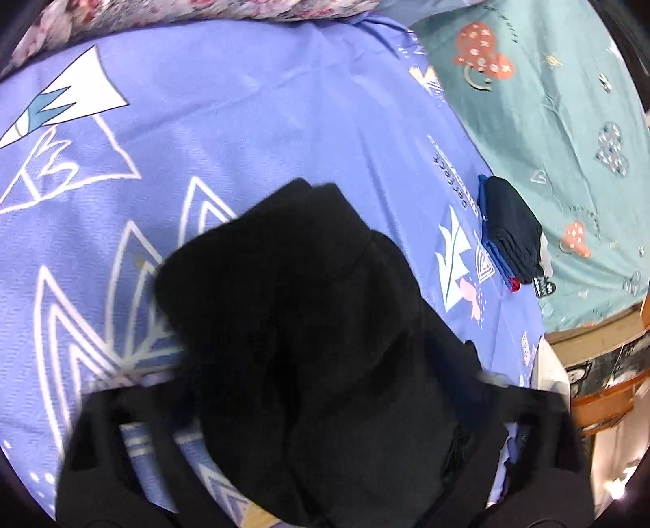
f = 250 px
How far off is the purple patterned bedsheet at (244, 114) from the surface at (532, 205) in centimetres?

71.4 cm

Give the depth of the purple patterned bedsheet at (244, 114) relative to the camera. Measure in centimetres.

16.9 cm

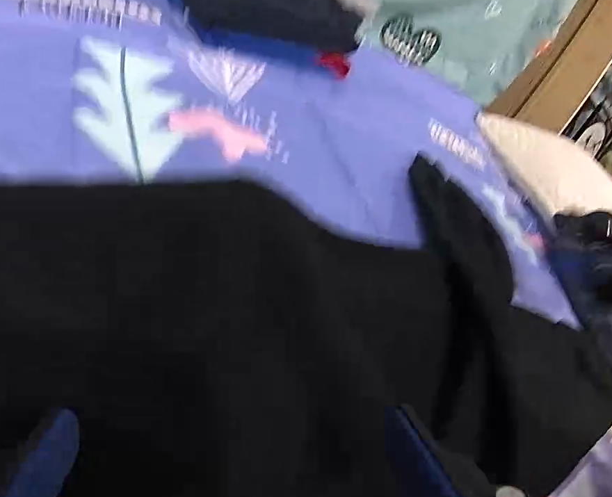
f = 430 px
How far off is the surface at (12, 285) from the surface at (592, 310) in centimetres?

71.6 cm

Give the depth of the surface at (551, 179) relative to the camera. Measure in centimetres.

74.8 cm

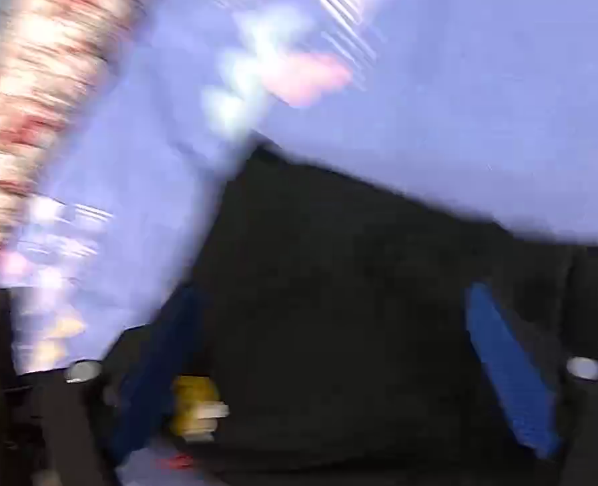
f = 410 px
How far off is the red-and-white patterned roll at (42, 116) from the pants at (376, 311) in centimetres?

69.2 cm

Give the depth of the surface at (433, 85) relative to the camera. Measure in centimetres.

27.0 cm

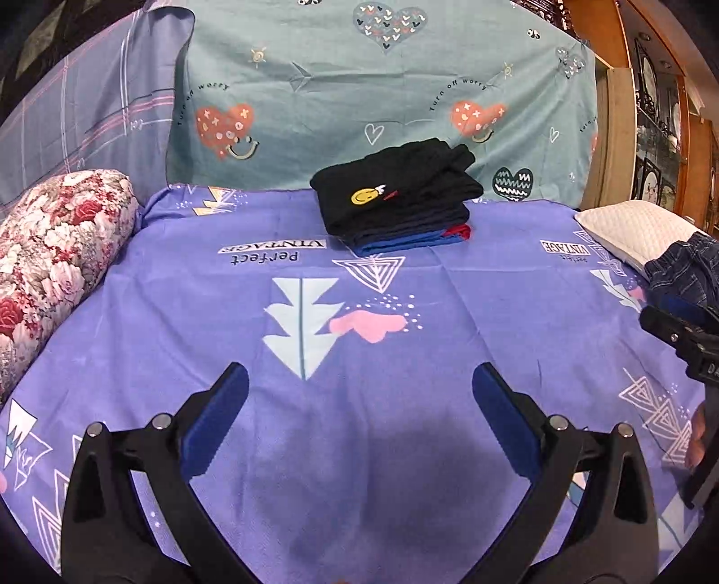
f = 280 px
How far off is the purple sheet at (360, 342) from the teal heart-print sheet at (382, 99) in centimetres?

52.5 cm

Give the depth of the purple sheet at (360, 342) relative to the camera. Measure in centimetres.

28.6 cm

